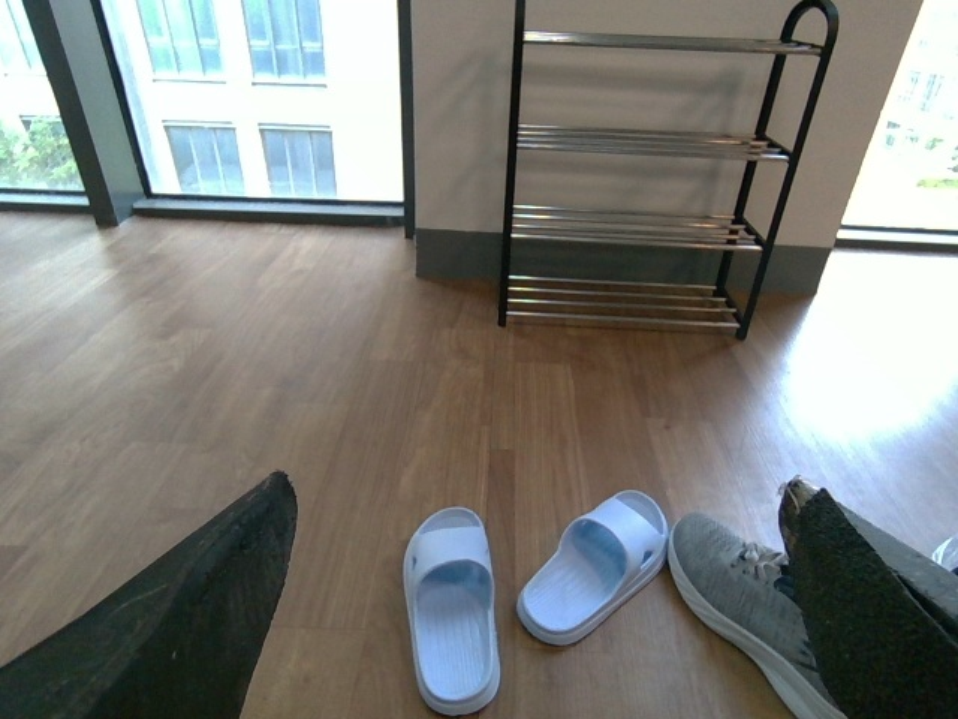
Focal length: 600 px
Looking at the picture, what's the actual width of the white slipper located at column 609, row 554 (cm)? Leave out the unit.

9.8

Length of the straight line joining the rack located at column 563, row 300 and the white textured shoe sole located at column 786, row 680 (cm)? Leave out the unit.

85.8

Determine the distance from the white slipper located at column 609, row 554 to the grey sneaker located at column 734, row 584. (in cm) Leave out the unit.

13.4

